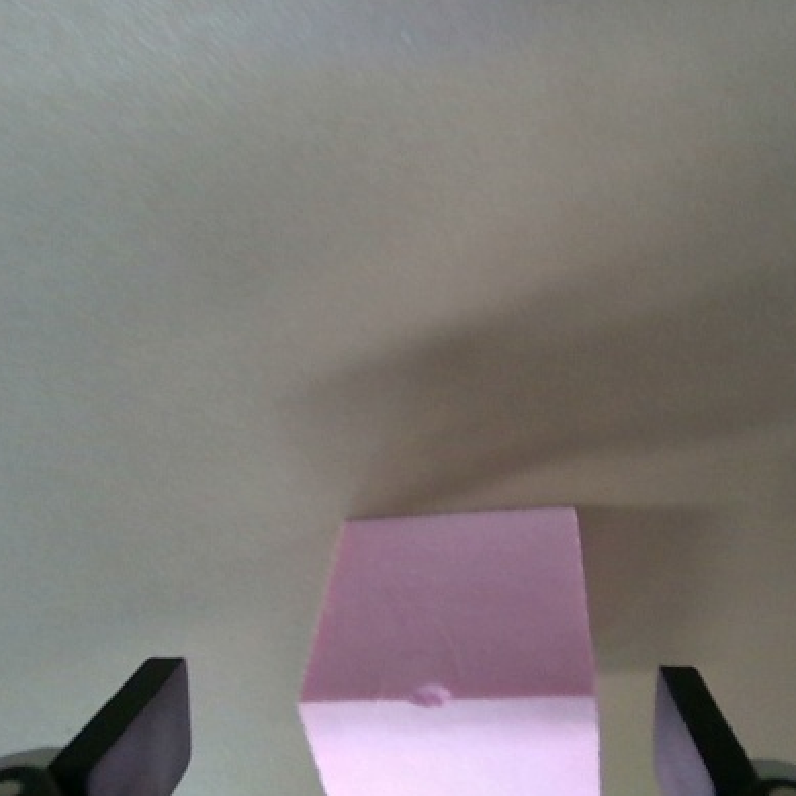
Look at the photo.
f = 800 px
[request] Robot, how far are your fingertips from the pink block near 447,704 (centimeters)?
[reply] approximately 0.9 cm
